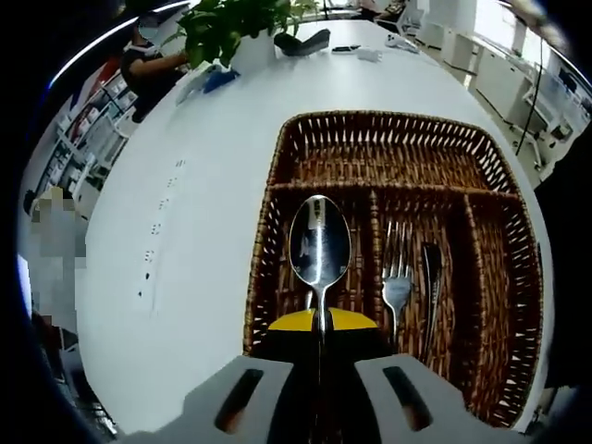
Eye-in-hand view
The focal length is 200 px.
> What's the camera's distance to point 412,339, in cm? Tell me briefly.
The distance between the lens and point 412,339 is 12.6 cm.
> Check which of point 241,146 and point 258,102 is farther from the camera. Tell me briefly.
When point 241,146 and point 258,102 are compared by camera distance, the farther is point 258,102.
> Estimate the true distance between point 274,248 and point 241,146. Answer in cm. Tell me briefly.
The straight-line distance between point 274,248 and point 241,146 is 18.3 cm.
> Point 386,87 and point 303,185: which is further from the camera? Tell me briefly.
Between point 386,87 and point 303,185, the more distant from the lens is point 386,87.
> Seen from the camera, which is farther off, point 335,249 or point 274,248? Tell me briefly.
Given point 335,249 and point 274,248, the farther one from the lens is point 274,248.
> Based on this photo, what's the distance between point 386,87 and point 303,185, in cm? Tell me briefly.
Between point 386,87 and point 303,185, the distance is 29.9 cm.
